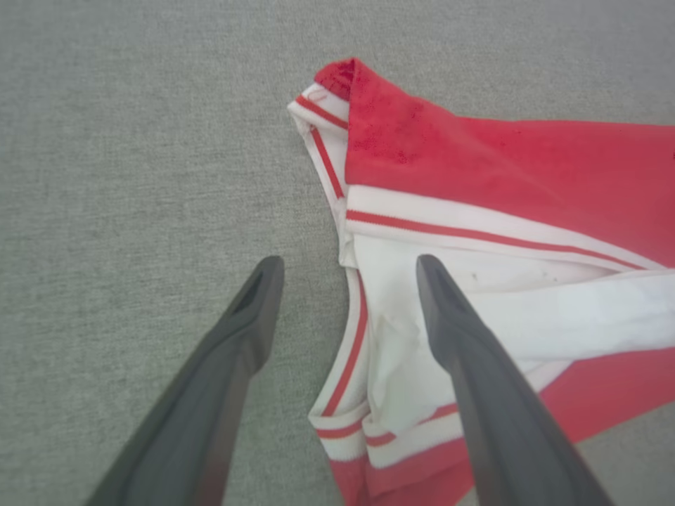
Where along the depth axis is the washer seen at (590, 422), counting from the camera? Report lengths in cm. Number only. washer not visible
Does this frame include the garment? yes
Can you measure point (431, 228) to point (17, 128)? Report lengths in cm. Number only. 19.2
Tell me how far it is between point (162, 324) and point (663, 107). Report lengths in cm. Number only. 32.6
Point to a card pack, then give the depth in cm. no card pack in this image
